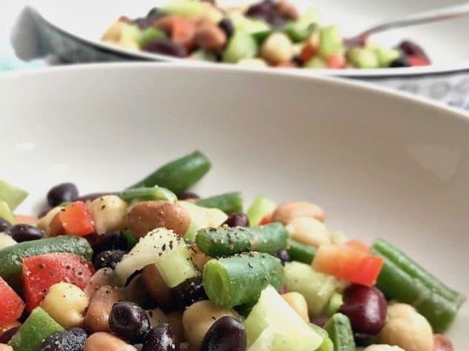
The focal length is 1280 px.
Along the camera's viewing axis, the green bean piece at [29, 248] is 239 millimetres out.
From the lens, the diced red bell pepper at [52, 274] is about 235 millimetres away.
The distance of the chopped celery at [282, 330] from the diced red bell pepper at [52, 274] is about 44 millimetres.
